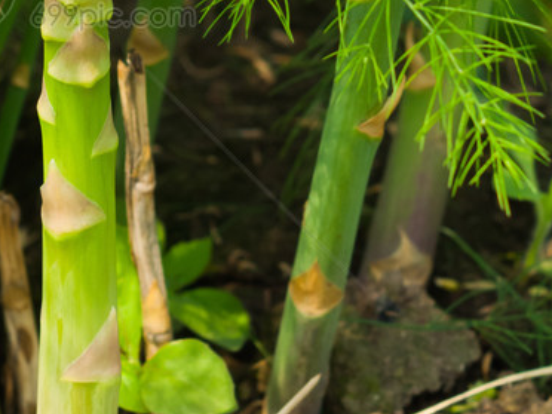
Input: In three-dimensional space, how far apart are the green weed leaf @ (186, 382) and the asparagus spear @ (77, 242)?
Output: 8.7 centimetres
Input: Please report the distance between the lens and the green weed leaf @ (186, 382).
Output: 46.2 centimetres
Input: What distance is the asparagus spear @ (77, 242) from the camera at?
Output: 40.0 centimetres
